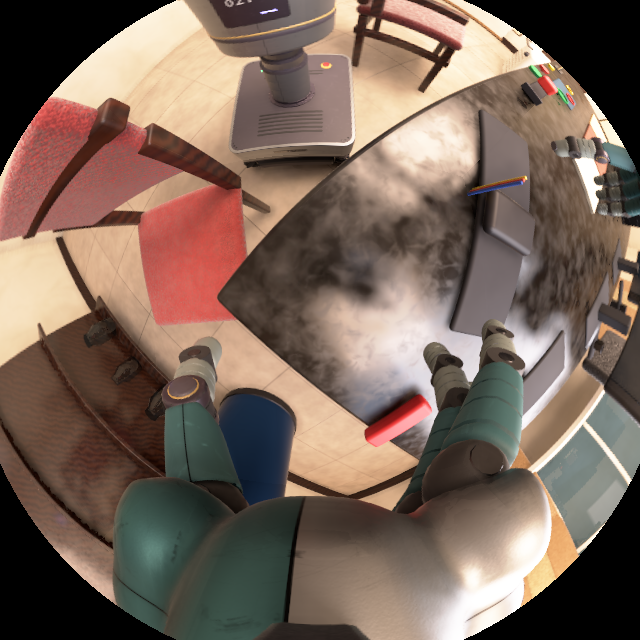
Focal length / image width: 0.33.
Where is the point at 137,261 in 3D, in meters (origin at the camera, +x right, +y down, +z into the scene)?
(-1.299, -0.416, 1.067)

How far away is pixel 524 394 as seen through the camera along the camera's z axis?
403mm

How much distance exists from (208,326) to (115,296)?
1.016 meters

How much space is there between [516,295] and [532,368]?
280 mm

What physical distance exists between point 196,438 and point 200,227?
68.2 centimetres

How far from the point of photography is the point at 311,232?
303mm

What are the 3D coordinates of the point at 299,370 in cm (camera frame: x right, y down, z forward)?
(-3.9, 9.5, 38.9)

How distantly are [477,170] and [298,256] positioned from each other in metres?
0.376

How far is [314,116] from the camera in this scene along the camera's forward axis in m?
0.578

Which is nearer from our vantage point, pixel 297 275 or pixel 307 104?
pixel 297 275

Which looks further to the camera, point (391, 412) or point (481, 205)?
point (391, 412)

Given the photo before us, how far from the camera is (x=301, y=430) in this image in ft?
4.973

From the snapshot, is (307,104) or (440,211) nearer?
(440,211)

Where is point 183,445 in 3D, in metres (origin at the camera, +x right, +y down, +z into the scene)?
(-0.065, 0.059, 0.073)

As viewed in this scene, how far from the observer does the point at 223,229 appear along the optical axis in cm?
56.6

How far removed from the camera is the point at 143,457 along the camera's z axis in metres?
0.692

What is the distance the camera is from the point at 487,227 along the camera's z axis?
0.246 meters

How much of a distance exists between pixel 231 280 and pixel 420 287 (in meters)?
0.320

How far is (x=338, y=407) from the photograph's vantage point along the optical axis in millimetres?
1413

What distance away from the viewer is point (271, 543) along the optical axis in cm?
2.0

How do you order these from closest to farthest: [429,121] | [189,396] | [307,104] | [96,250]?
[189,396]
[429,121]
[307,104]
[96,250]

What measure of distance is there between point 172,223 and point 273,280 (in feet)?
1.829

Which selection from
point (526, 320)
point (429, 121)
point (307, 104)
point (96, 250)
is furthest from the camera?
point (96, 250)
